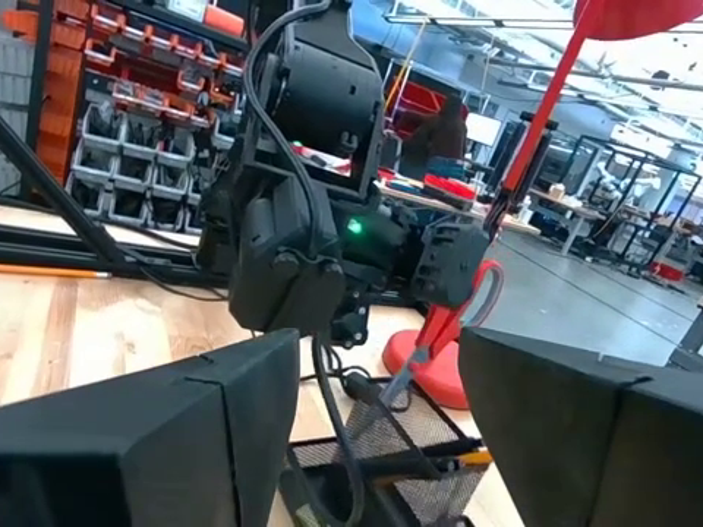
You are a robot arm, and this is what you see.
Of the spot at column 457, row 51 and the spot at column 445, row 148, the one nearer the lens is the spot at column 445, row 148.
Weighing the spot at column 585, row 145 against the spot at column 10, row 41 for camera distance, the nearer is the spot at column 10, row 41.
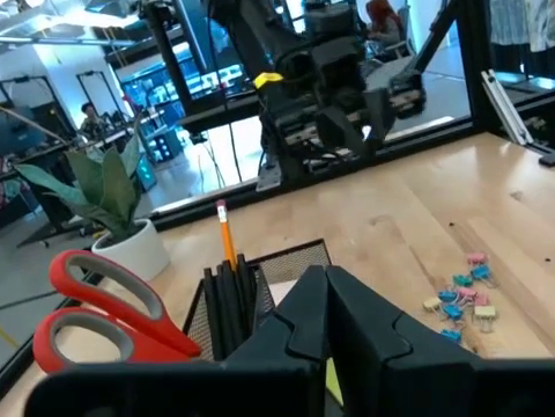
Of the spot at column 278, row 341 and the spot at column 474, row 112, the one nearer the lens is the spot at column 278, row 341.
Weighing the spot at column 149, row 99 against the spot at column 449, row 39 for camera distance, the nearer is the spot at column 449, row 39.
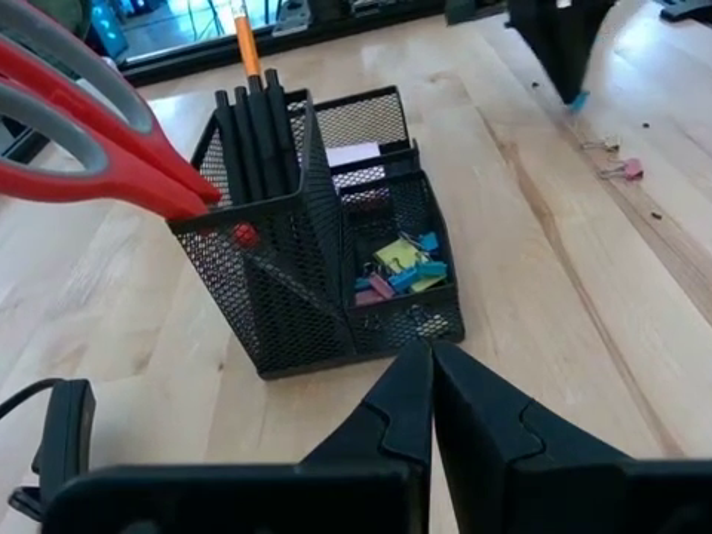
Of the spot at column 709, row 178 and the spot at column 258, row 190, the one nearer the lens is the spot at column 258, row 190.
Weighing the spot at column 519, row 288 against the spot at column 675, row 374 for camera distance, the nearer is the spot at column 675, row 374.
